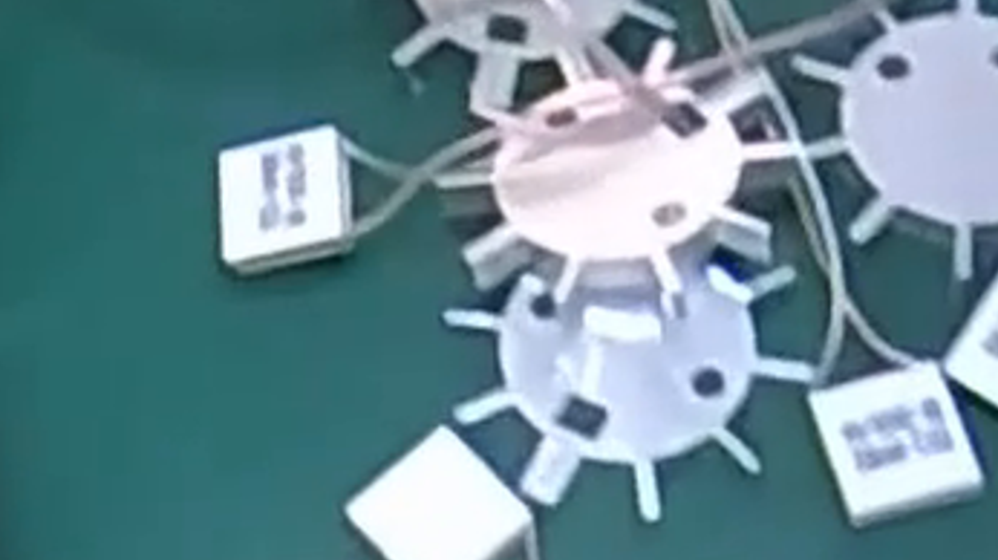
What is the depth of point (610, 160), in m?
0.26
